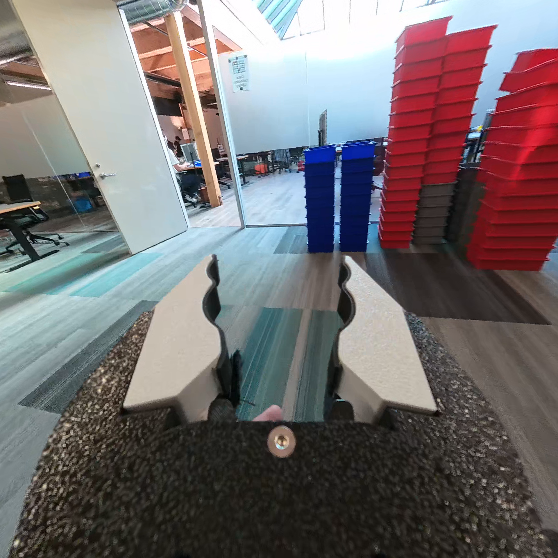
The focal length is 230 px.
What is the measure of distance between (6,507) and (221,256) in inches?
81.57

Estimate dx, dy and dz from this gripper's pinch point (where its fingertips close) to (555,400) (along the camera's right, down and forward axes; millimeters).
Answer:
(1129, 512, 803)

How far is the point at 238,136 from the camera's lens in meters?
2.832

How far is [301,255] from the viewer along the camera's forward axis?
2.386 metres

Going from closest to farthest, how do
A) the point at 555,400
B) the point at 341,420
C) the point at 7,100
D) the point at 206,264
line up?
the point at 341,420, the point at 206,264, the point at 555,400, the point at 7,100

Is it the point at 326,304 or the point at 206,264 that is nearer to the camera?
the point at 206,264

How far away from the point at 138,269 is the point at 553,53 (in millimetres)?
3537

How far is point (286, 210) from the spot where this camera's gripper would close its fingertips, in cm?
386.4

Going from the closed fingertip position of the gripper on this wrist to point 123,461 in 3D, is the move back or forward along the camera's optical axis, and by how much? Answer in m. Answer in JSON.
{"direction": "back", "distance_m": 0.103}

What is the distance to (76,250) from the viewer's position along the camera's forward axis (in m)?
3.311

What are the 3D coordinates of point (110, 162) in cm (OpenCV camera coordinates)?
(-181.3, -125.4, 251.5)

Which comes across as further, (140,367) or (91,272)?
(91,272)

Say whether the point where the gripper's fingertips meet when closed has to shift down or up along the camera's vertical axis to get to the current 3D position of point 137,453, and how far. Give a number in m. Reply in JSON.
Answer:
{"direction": "down", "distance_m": 0.052}

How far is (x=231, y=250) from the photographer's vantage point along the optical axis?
272.2 cm

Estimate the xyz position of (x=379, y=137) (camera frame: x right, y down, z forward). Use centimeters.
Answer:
(107.6, -152.0, 251.7)

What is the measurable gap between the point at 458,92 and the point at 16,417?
10.914 feet

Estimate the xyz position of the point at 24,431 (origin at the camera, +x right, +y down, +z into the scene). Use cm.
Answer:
(-119.3, 71.3, 109.8)

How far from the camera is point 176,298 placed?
9.6 centimetres

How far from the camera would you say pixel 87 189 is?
12.807 ft

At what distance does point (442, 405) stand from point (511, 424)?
1.311 m

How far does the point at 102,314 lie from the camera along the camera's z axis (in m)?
1.866

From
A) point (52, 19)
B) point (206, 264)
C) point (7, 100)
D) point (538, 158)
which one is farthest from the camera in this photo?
point (7, 100)

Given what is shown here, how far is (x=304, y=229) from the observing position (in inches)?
119.26

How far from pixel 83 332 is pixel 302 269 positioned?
1751mm

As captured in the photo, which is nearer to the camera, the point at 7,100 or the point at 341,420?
the point at 341,420

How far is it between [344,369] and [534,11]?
11.223 ft

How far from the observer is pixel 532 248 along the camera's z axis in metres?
1.654
